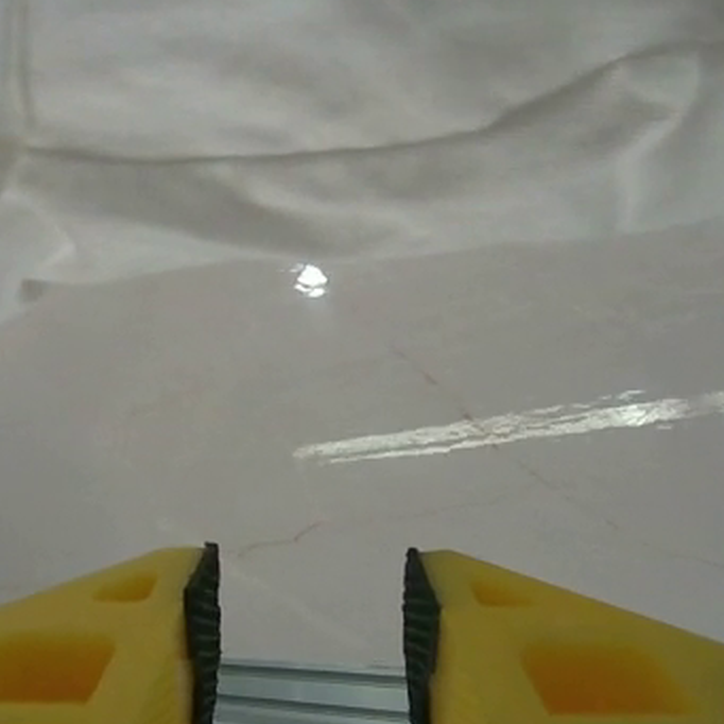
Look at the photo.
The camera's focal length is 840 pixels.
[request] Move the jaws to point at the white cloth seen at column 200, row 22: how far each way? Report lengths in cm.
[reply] left: 2.0 cm; up: 4.8 cm
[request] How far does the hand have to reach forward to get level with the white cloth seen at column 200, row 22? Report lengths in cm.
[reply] approximately 8.5 cm
